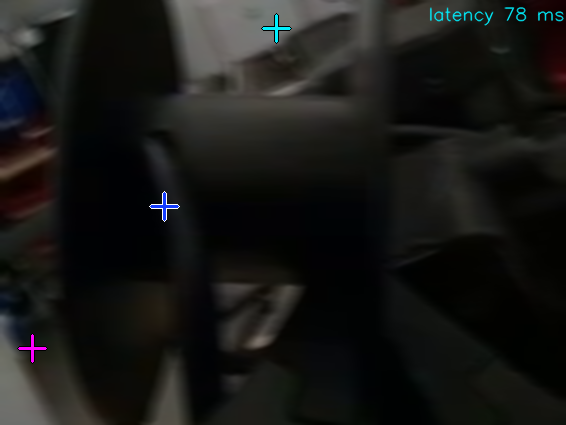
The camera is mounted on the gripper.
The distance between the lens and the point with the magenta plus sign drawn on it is 3.768m.
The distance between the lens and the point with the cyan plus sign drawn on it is 4.646m.
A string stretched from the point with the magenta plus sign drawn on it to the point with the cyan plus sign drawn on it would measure 2.547m.
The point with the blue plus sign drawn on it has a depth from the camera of 0.102m.
